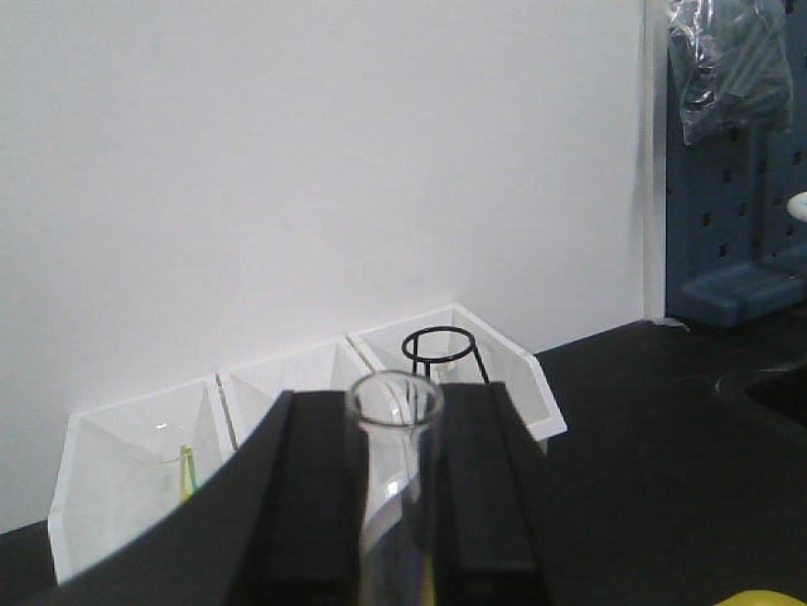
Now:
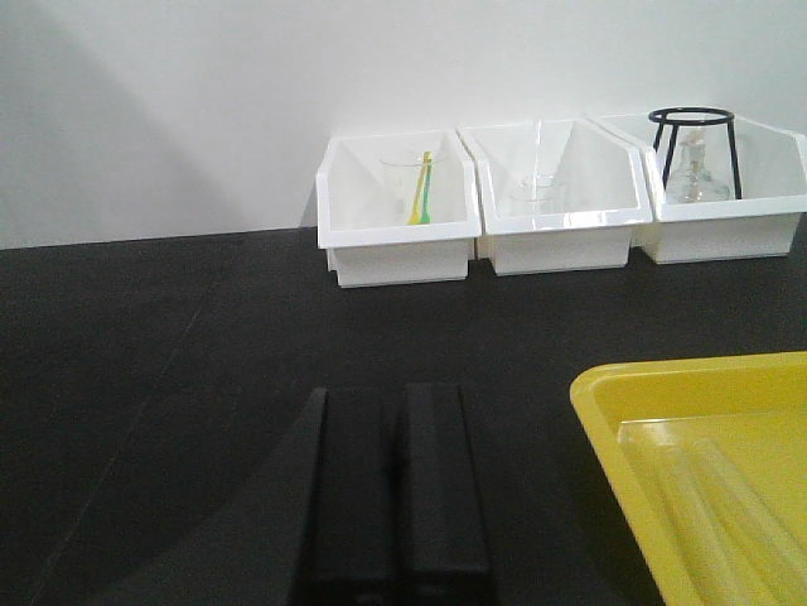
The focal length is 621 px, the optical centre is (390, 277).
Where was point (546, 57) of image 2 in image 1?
[297, 290]
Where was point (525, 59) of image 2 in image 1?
[276, 296]
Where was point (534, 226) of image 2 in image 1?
hidden
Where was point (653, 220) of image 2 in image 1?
hidden
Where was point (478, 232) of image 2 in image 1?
hidden
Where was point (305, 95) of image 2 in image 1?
[31, 378]
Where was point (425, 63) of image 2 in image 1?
[170, 319]
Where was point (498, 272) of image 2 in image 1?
hidden
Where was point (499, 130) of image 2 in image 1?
[264, 366]
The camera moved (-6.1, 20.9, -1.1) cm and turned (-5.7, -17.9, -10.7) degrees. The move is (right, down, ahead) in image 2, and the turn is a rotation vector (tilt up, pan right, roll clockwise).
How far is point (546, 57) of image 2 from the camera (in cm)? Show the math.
Same point in image 1: (297, 290)
Lens distortion: small
Without the rotation = (297, 290) rotated by (5.7, 17.9, 10.7) degrees = (497, 229)
Disparity in y = 229 − 57 = 172 px
Pixels from centre = 229 − 277 = -48 px
Depth = (focal length × move down − pixels from centre × move ahead) ÷ disparity = (621 × 20.9 − (-48) × (-1.1)) ÷ 172 = (12978.9 − 52.8) ÷ 172 = 12926.1 ÷ 172 = 75.2 cm
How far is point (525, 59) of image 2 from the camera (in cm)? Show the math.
Same point in image 1: (276, 296)
Lens distortion: small
Without the rotation = (276, 296) rotated by (5.7, 17.9, 10.7) degrees = (475, 231)
Disparity in y = 231 − 59 = 172 px
Pixels from centre = 231 − 277 = -46 px
Depth = (focal length × move down − pixels from centre × move ahead) ÷ disparity = (621 × 20.9 − (-46) × (-1.1)) ÷ 172 = (12978.9 − 50.6) ÷ 172 = 12928.3 ÷ 172 = 75.2 cm
